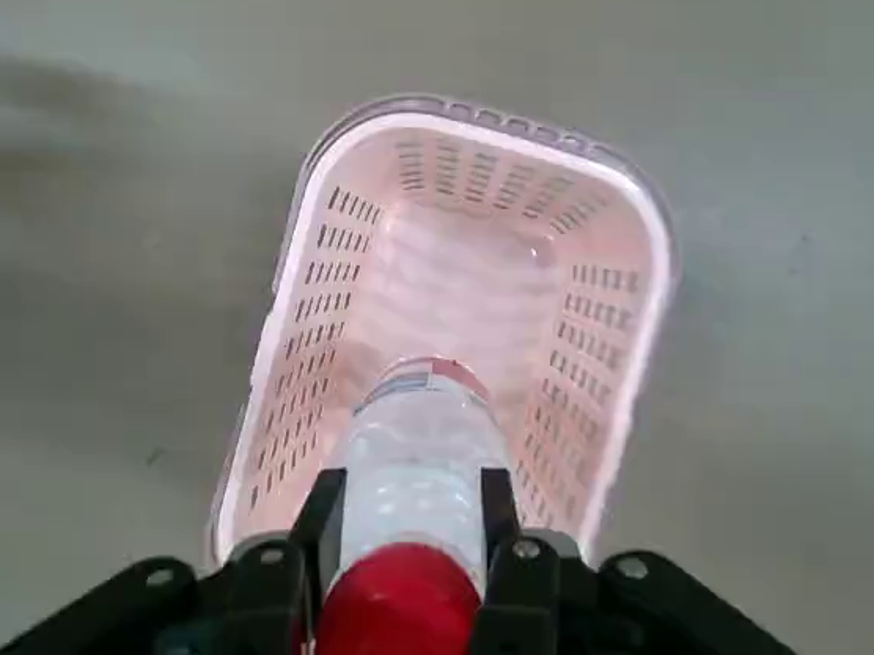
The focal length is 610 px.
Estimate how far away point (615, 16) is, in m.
0.474
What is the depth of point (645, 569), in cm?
9.9
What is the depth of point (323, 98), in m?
0.477
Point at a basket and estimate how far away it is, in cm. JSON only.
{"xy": [497, 242], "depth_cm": 47.7}
